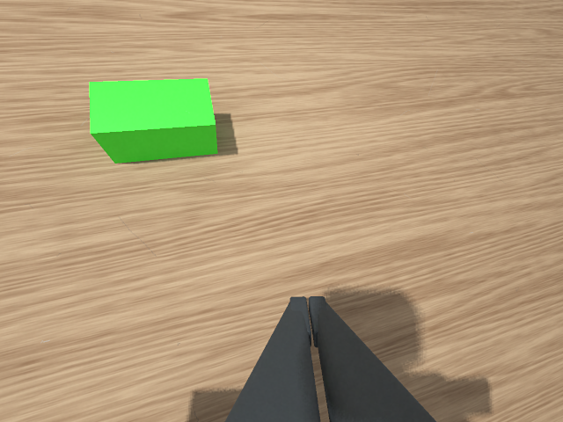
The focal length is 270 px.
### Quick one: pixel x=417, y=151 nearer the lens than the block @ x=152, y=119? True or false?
false

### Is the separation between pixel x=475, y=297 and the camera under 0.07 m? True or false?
false

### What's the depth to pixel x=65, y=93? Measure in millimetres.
153 mm

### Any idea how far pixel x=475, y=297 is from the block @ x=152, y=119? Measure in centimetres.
20.5 cm

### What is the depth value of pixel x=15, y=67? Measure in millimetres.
153 mm

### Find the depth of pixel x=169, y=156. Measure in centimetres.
15.1 cm

